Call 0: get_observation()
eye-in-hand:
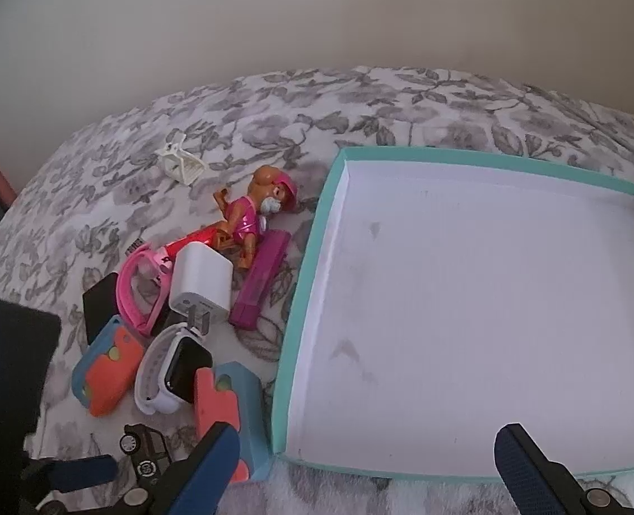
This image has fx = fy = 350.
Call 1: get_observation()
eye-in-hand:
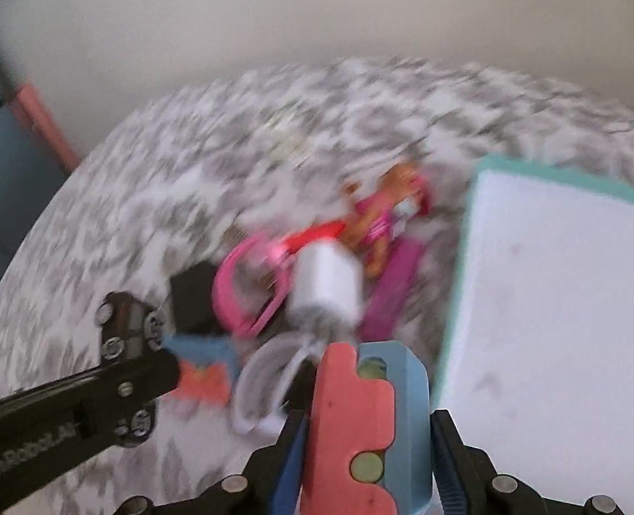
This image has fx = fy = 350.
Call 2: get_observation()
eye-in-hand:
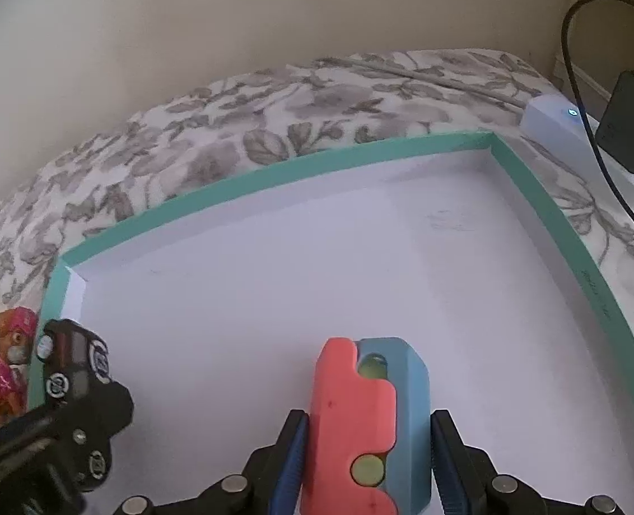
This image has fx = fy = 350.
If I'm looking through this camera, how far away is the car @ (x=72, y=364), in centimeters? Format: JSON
{"estimate_cm": 10.6}
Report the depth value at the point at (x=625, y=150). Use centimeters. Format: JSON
{"estimate_cm": 14.9}
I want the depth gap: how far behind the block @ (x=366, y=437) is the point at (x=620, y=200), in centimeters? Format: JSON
{"estimate_cm": 5.5}
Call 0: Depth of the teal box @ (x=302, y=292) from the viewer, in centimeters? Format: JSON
{"estimate_cm": 19.9}
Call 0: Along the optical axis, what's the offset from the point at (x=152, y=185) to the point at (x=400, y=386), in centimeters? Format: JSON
{"estimate_cm": -19.7}
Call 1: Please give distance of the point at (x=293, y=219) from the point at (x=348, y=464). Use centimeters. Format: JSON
{"estimate_cm": 21.5}
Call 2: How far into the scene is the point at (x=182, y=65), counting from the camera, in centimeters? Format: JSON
{"estimate_cm": 38.6}
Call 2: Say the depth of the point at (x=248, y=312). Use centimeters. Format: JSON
{"estimate_cm": 16.3}
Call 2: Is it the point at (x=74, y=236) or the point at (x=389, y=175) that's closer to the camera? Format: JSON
{"estimate": "point at (x=389, y=175)"}
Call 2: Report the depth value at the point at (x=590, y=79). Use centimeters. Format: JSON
{"estimate_cm": 29.1}
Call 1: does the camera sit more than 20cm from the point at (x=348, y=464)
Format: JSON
{"estimate": false}
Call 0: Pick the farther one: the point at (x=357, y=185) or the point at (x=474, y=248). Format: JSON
{"estimate": "point at (x=357, y=185)"}
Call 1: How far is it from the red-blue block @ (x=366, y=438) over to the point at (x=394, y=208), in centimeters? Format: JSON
{"estimate_cm": 15.8}
